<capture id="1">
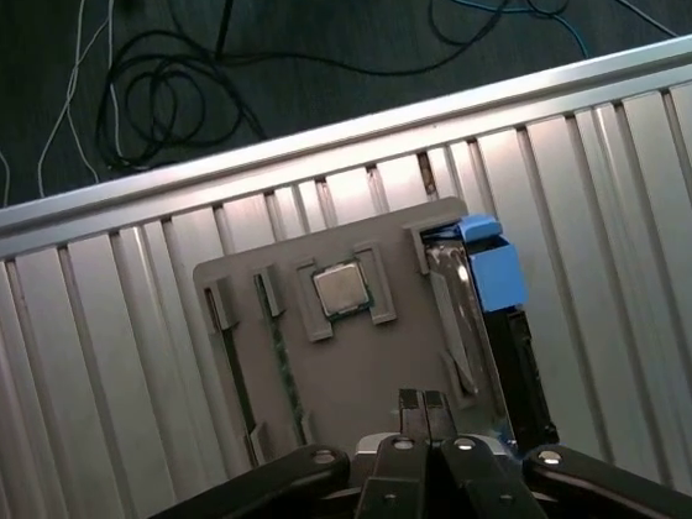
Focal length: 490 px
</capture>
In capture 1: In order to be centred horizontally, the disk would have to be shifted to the left.
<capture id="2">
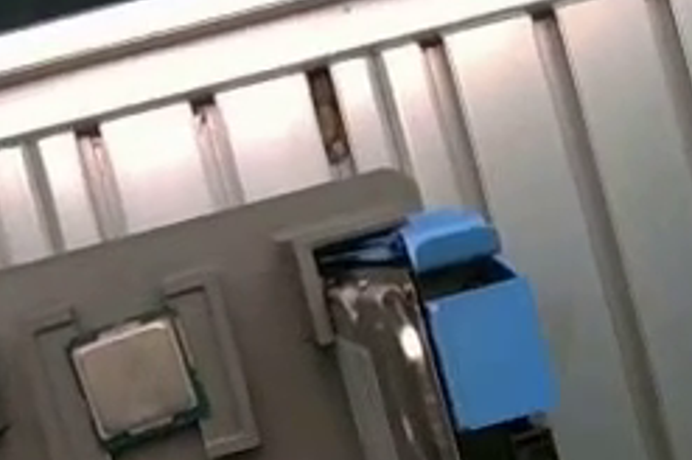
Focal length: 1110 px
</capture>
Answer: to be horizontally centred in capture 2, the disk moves left.
